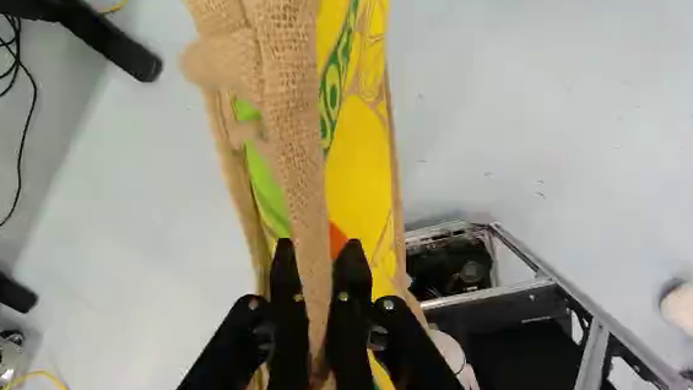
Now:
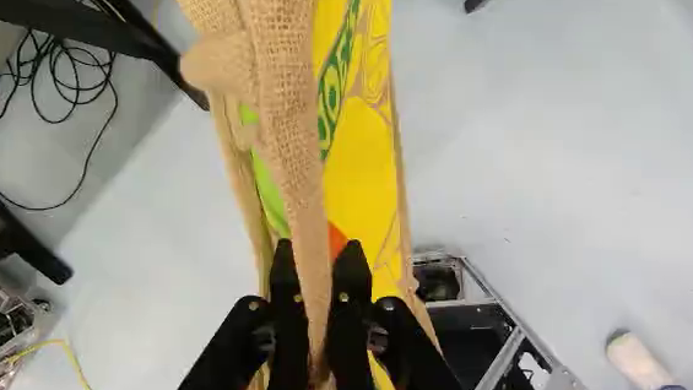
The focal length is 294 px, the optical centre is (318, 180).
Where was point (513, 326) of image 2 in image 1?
[588, 319]
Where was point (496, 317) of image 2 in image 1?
[556, 303]
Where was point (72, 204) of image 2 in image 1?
[16, 219]
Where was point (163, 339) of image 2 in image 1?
[154, 355]
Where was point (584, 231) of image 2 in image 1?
[634, 171]
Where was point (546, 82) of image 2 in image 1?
out of view
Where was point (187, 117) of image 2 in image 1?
[123, 93]
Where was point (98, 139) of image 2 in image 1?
[25, 138]
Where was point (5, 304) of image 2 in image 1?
out of view
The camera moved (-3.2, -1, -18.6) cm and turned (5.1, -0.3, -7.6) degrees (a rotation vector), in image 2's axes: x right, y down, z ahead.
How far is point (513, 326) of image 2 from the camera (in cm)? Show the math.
Same point in image 1: (588, 319)
Lens distortion: small
Without the rotation = (588, 319) rotated by (-5.1, 0.3, 7.6) degrees = (582, 391)
Shift in x = 582 - 513 = 69 px
Pixels from centre = 582 - 318 = 264 px
Depth = (focal length * move right - pixels from centre * move ahead) / shift = (294 * (-3.2) - 264 * (-18.6)) / 69 = (-940.8 - (-4910.4)) / 69 = 3969.6 / 69 = 57.5 cm
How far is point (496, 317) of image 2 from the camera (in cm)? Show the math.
Same point in image 1: (556, 303)
Lens distortion: small
Without the rotation = (556, 303) rotated by (-5.1, 0.3, 7.6) degrees = (549, 368)
Shift in x = 549 - 496 = 53 px
Pixels from centre = 549 - 318 = 231 px
Depth = (focal length * move right - pixels from centre * move ahead) / shift = (294 * (-3.2) - 231 * (-18.6)) / 53 = (-940.8 - (-4296.6)) / 53 = 3355.8 / 53 = 63.3 cm
